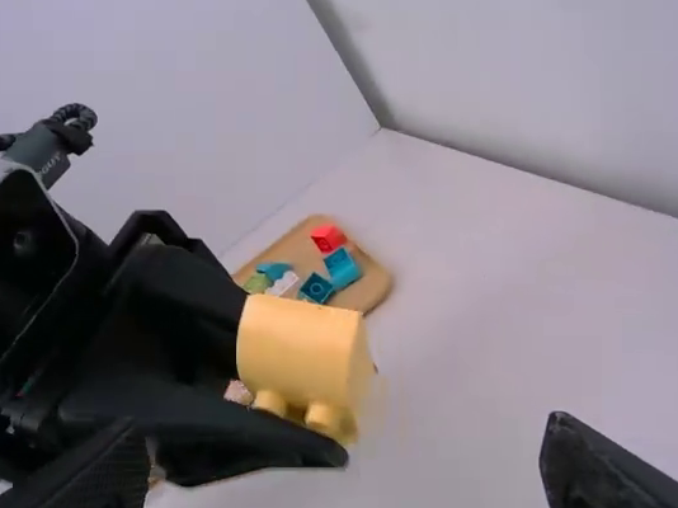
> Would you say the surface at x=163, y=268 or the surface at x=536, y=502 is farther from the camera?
The surface at x=536, y=502 is the more distant one.
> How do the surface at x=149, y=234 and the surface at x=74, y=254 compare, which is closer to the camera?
The nearer one is the surface at x=74, y=254.
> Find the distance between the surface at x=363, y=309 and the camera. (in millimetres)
Depth: 525 mm.
